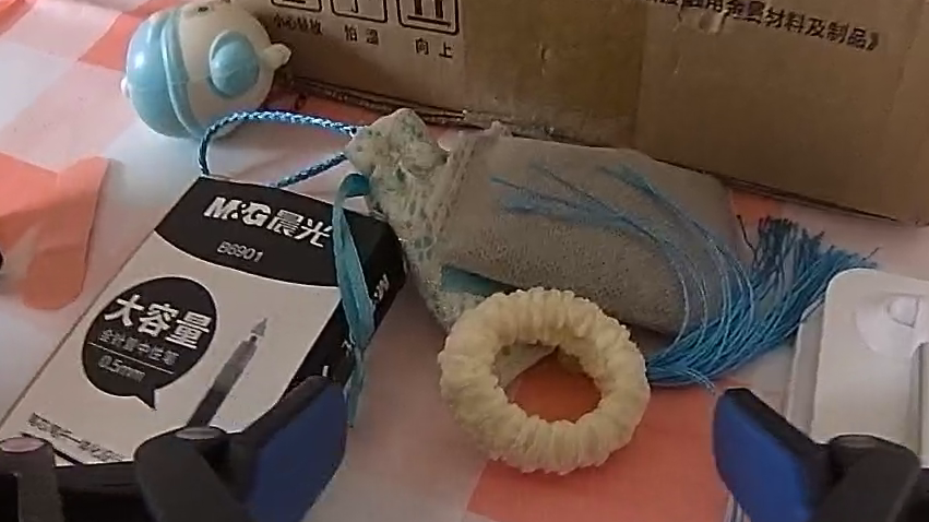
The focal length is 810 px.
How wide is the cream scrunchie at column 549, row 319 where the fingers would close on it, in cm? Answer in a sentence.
To grasp the cream scrunchie at column 549, row 319, the gripper must open about 4.2 centimeters.
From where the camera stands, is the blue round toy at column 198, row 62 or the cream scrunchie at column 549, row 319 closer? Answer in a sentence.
Out of the blue round toy at column 198, row 62 and the cream scrunchie at column 549, row 319, closest to the camera is the cream scrunchie.
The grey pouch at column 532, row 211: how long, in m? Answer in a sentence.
The physical length of the grey pouch at column 532, row 211 comes to roughly 0.072 meters.
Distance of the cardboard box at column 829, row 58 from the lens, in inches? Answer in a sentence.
The camera sees the cardboard box at column 829, row 58 at a depth of 8.1 inches.
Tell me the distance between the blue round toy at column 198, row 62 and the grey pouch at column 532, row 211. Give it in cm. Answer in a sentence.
A straight line from the blue round toy at column 198, row 62 to the grey pouch at column 532, row 211 would be 11.7 centimeters long.
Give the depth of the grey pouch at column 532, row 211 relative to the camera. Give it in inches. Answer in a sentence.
The z-distance from the camera to the grey pouch at column 532, row 211 is 7.9 inches.
